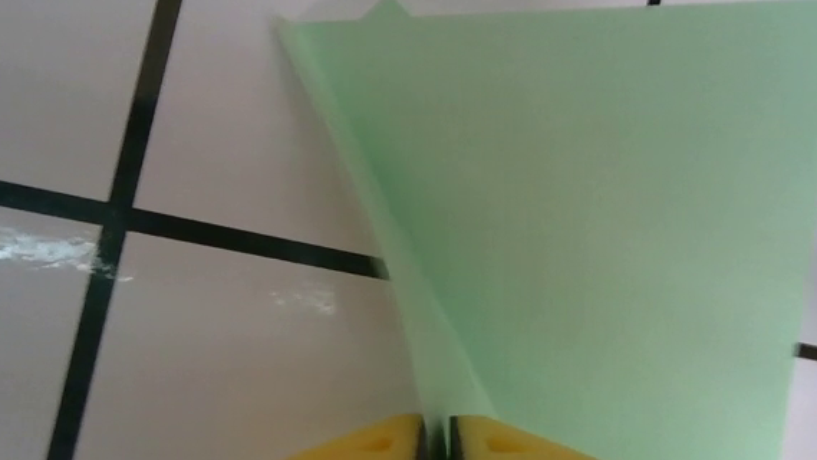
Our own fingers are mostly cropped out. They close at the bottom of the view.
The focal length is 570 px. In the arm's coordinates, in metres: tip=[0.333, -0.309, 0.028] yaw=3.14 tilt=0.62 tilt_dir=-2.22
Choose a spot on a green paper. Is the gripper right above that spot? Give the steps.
Green paper: pixel (589, 186)
Going straight down, the gripper lands at: (400, 408)
Error right in the picture ~ 0.043 m
Error up in the picture ~ 0.045 m
Picture right, in the arm's axes = (cos(yaw), sin(yaw)) = (cos(3.14), sin(3.14)) = (-1.000, 0.002)
Picture up, in the arm's axes = (-sin(yaw), cos(yaw)) = (-0.002, -1.000)
Move = error right * picture right + error up * picture up = 0.043 * (-1.000, 0.002) + 0.045 * (-0.002, -1.000) = (-0.043, -0.045) m
New position = tip + move = (0.333, -0.309) + (-0.043, -0.045) = (0.290, -0.354) m
Length of the move = sqrt((-0.043)**2 + (-0.045)**2) = 0.062 m
Lined up (within 0.02 m)? 0.062 >= 0.02, so no
